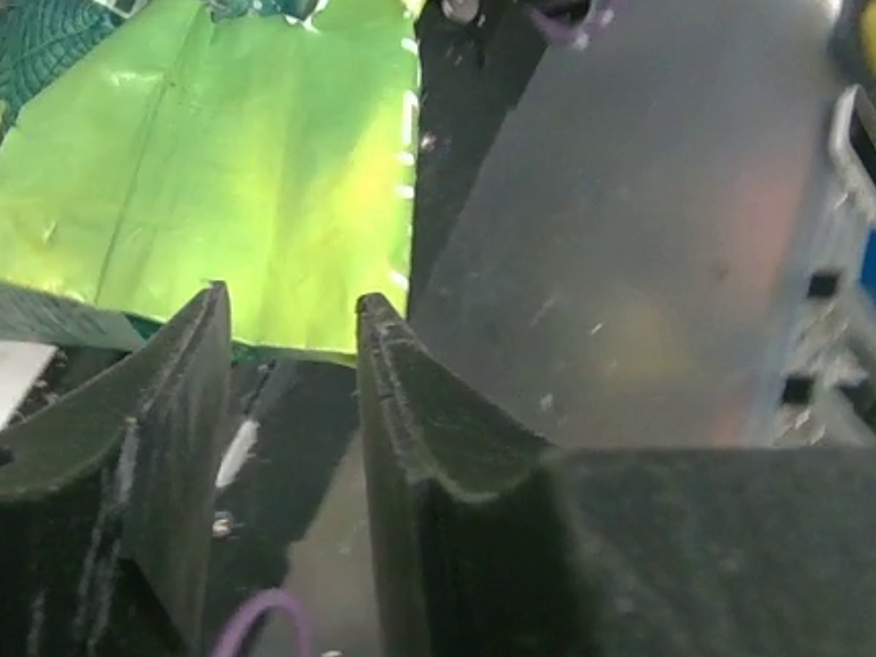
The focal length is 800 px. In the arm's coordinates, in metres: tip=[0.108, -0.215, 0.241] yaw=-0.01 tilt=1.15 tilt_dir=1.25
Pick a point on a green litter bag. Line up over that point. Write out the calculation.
Green litter bag: at (127, 148)
Where the gripper would land: (95, 328)
Gap right in the image ≈ -0.001 m
Gap up in the image ≈ 0.050 m
Image right, in the arm's axes = (cos(yaw), sin(yaw)) = (cos(-0.01), sin(-0.01)) = (1.000, -0.010)
Image up, in the arm's axes = (-sin(yaw), cos(yaw)) = (0.010, 1.000)
Move = gap right × image right + gap up × image up = -0.001 × (1.000, -0.010) + 0.050 × (0.010, 1.000) = (-0.001, 0.050) m
Target = tip + move = (0.108, -0.215) + (-0.001, 0.050) = (0.107, -0.165) m
Distance to move = √((-0.001)² + 0.050²) = 0.050 m
Lined up before the move (within 0.02 m)? 0.050 ≥ 0.02, so no
